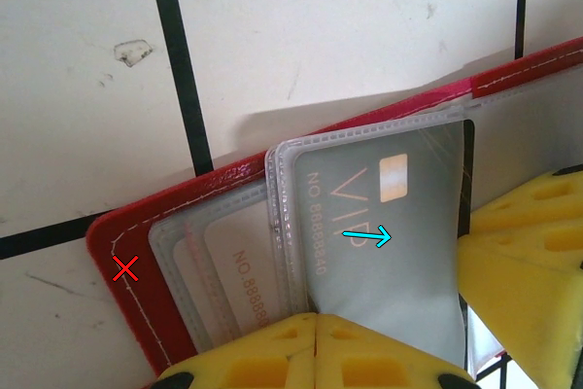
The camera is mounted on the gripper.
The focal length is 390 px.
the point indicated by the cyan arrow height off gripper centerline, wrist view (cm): 2 up
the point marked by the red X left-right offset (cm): 4 left
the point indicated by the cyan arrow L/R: right
